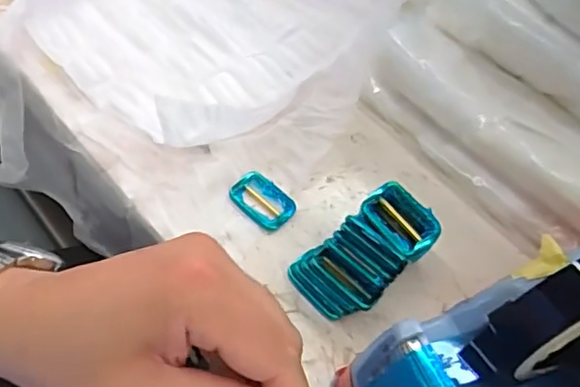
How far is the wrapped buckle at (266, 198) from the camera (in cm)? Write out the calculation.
Opposite edges: (237, 180), (287, 222)
Physical size ≈ 4.6 cm
Apparent size = √((287 - 237)² + (222 - 180)²) = 65 px
Focal length ≈ 560 px
Depth = focal length · physical size / apparent size = 560 · 4.6 / 65 = 39.6 cm
